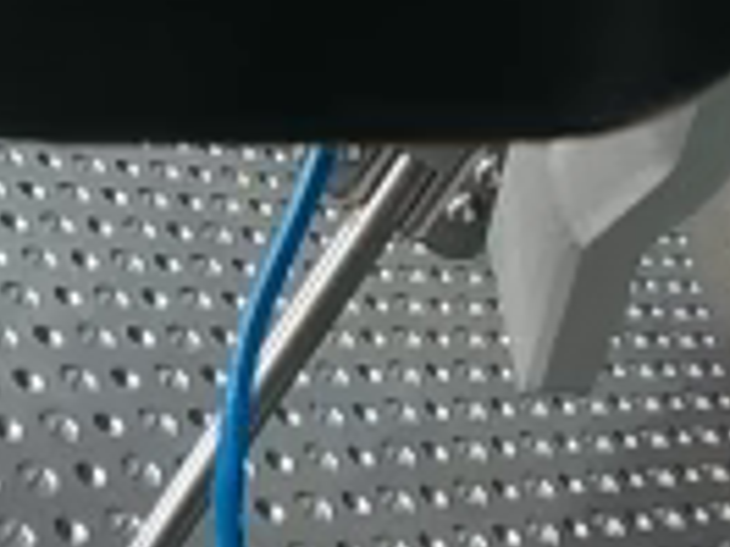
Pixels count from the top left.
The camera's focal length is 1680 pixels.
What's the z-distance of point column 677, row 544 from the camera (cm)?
45.8 centimeters.
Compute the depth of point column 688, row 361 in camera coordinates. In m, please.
0.566 meters.
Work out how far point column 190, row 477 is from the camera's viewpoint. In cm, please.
27.8 centimeters.
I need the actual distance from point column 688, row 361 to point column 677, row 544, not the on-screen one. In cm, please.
11.8 centimeters.
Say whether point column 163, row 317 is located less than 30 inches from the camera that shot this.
Yes.
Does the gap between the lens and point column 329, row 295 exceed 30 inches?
No.
